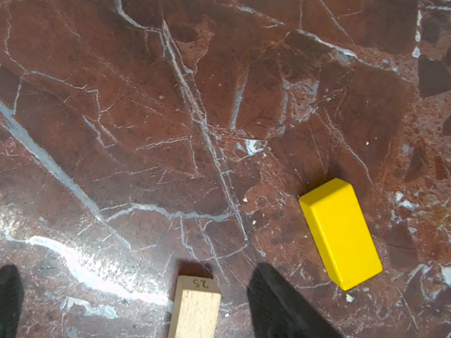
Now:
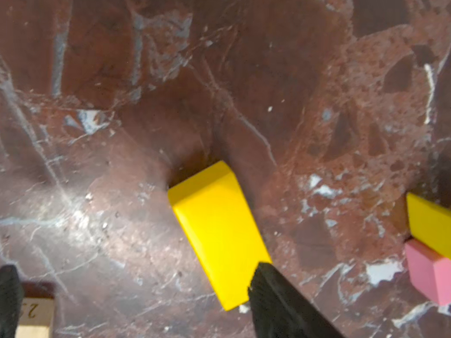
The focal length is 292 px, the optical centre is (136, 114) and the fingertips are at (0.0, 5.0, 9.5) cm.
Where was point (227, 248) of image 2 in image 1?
[346, 241]
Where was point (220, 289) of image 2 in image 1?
[341, 273]
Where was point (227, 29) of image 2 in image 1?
[340, 91]
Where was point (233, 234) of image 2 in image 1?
[351, 230]
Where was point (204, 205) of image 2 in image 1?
[331, 207]
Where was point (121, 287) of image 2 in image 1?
[262, 272]
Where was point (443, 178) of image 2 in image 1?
out of view
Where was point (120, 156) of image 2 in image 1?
[269, 172]
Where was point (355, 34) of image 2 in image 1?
[421, 96]
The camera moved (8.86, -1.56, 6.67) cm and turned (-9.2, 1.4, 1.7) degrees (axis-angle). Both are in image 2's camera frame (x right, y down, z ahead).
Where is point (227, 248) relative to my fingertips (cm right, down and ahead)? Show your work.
Same point in image 1: (346, 241)
Lens distortion: small
With the camera's turn undone = (346, 241) rotated by (9.2, -1.4, -1.7) degrees = (328, 181)
Parallax in x = 328 - 227 = 101 px
Pixels from centre = 328 - 136 = 192 px
Depth = (focal length × move right - pixels from centre × move ahead) / parallax = (292 × 8.86 - 192 × 6.67) / 101 = (2587.12 - 1280.64) / 101 = 1306.48 / 101 = 12.9 cm
Right of the camera ≈ 4.0 cm
Down from the camera ≈ 5.6 cm
Offset = (right, down, depth) - fingertips = (4.0, 5.6, 12.9) - (0.0, 5.0, 9.5) = (4.0, 0.6, 3.4) cm
Would the fingertips close on that exact spot? no
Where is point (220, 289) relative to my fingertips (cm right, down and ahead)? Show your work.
Same point in image 1: (341, 273)
Lens distortion: small
With the camera's turn undone = (341, 273) rotated by (9.2, -1.4, -1.7) degrees = (321, 209)
Parallax in x = 321 - 220 = 101 px
Pixels from centre = 321 - 136 = 185 px
Depth = (focal length × move right - pixels from centre × move ahead) / parallax = (292 × 8.86 - 185 × 6.67) / 101 = (2587.12 - 1233.95) / 101 = 1353.17 / 101 = 13.4 cm
Right of the camera ≈ 3.9 cm
Down from the camera ≈ 7.5 cm
Offset = (right, down, depth) - fingertips = (3.9, 7.5, 13.4) - (0.0, 5.0, 9.5) = (3.9, 2.5, 3.9) cm
Would the fingertips close on that exact spot? no
